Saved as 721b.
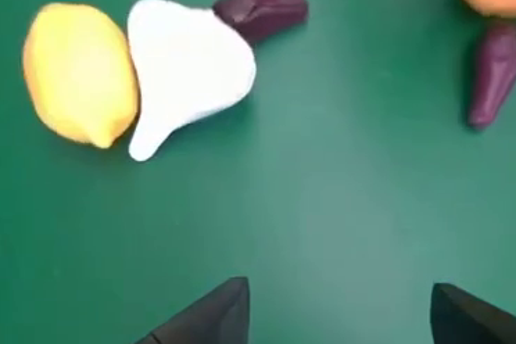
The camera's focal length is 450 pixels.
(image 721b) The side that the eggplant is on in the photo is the right.
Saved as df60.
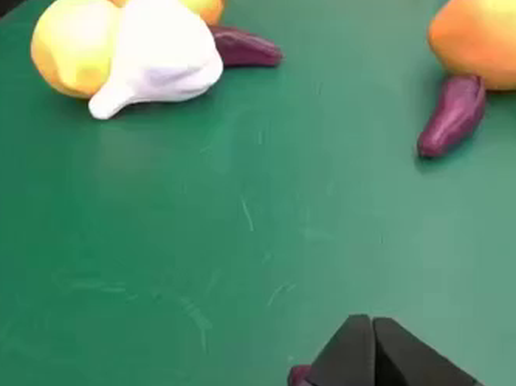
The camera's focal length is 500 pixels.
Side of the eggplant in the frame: right.
